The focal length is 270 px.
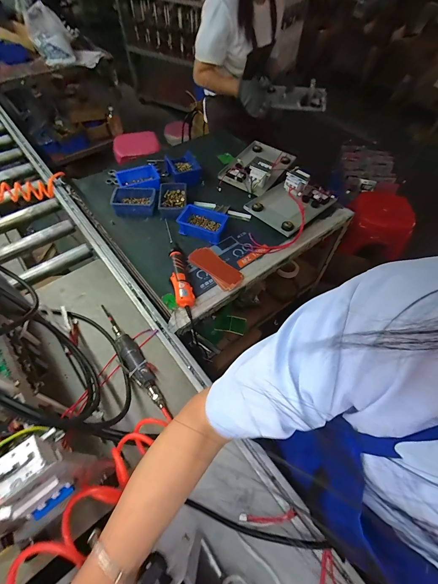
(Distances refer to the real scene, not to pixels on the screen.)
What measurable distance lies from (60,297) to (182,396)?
45.7 centimetres

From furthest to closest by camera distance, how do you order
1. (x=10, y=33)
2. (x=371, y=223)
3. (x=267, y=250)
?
(x=10, y=33)
(x=371, y=223)
(x=267, y=250)

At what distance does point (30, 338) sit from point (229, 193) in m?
0.804

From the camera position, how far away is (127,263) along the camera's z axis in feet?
2.789

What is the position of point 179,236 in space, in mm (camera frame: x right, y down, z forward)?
(-129, -185, 901)

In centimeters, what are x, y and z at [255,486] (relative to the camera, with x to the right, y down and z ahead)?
(7.2, 38.9, 54.7)

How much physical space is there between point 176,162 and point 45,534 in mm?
1146

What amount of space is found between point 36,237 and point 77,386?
24.03 inches

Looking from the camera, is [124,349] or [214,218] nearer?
[124,349]

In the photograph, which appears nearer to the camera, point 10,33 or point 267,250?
point 267,250

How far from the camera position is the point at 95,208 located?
97.6 cm

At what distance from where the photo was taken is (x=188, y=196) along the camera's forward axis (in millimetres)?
1013

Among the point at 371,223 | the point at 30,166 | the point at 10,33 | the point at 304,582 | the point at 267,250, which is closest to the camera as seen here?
the point at 304,582

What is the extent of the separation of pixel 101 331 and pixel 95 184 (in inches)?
25.28

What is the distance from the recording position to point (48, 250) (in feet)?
5.082

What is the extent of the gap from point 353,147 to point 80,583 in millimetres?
2473

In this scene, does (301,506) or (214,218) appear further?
(214,218)

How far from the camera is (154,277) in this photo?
2.707 ft

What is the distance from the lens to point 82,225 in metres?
0.970

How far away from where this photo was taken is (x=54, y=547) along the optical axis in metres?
0.323

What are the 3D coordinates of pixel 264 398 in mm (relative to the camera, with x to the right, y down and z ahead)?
(43, 101, 259)

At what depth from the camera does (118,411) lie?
62.5 centimetres

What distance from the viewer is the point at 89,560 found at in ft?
0.838
